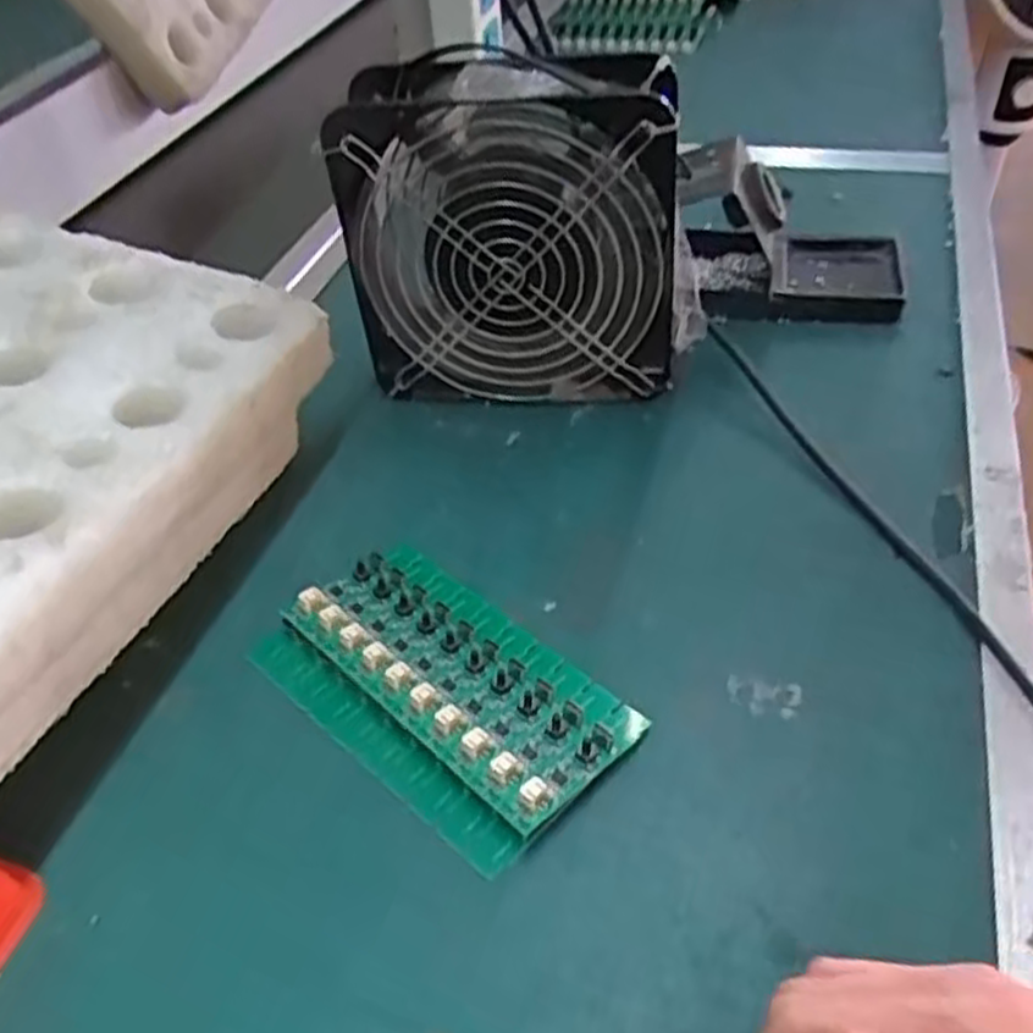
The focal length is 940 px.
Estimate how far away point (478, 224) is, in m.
0.42
